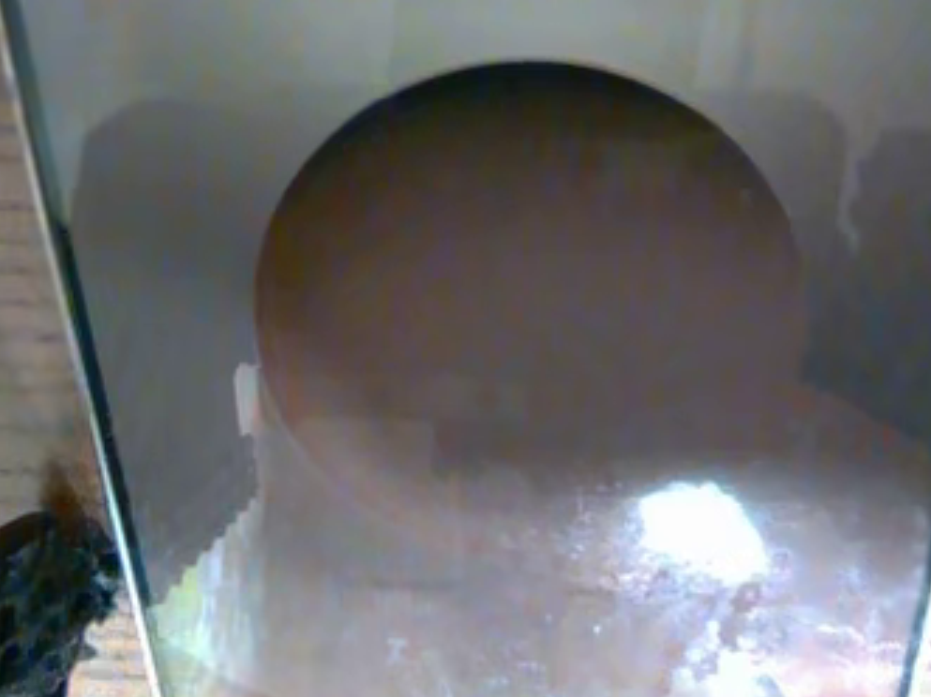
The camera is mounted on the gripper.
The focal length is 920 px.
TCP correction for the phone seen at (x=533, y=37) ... 0 centimeters to the right, then 6 centimeters up
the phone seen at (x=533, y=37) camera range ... 7 centimeters
